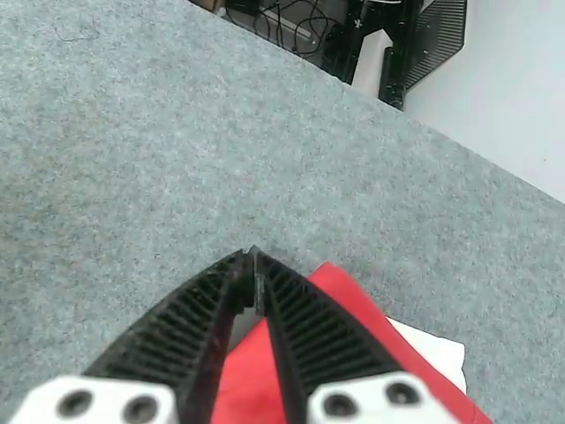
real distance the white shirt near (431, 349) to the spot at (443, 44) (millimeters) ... 783
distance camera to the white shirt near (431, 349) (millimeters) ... 332
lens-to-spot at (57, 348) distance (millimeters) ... 254
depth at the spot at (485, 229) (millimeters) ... 392
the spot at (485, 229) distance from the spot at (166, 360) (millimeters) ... 381
